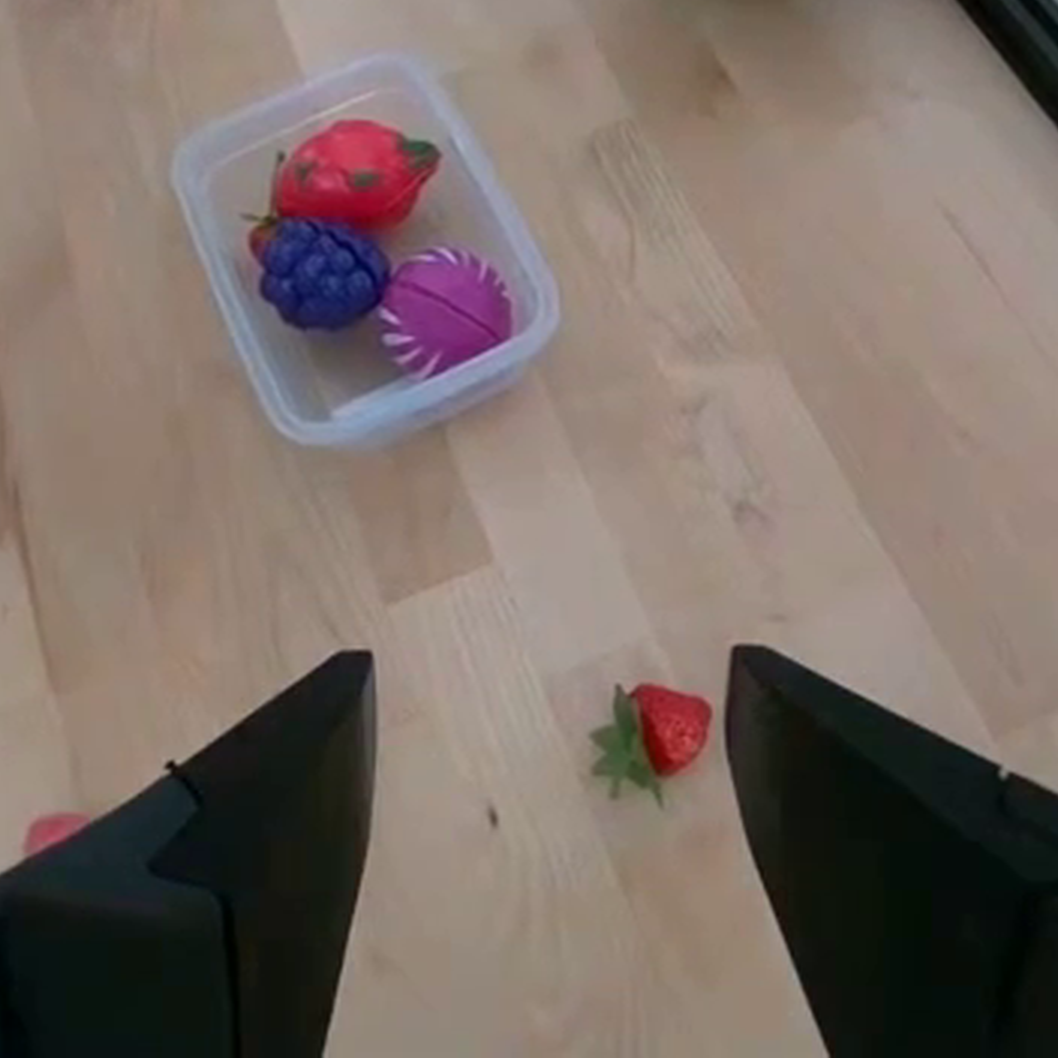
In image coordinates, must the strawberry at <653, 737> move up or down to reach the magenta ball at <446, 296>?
Up

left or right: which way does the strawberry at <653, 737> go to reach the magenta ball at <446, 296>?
Left

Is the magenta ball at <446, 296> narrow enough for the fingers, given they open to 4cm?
No

